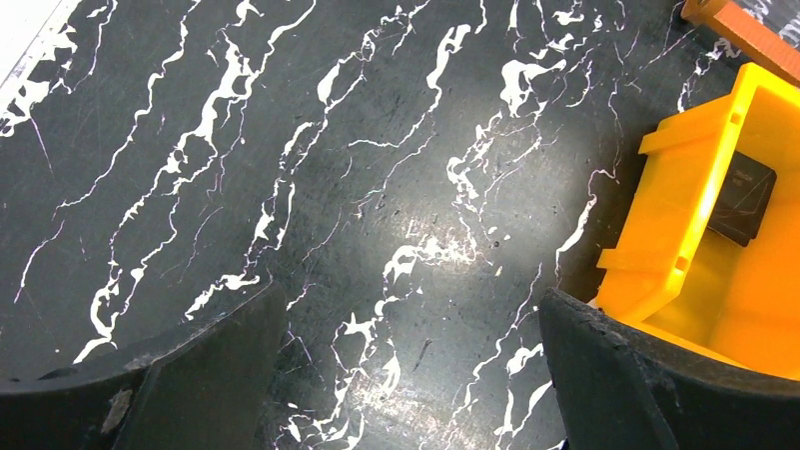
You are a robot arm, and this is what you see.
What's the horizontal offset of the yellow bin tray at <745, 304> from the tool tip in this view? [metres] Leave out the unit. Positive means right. 0.235
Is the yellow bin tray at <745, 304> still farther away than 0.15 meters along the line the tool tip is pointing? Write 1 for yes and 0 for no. 0
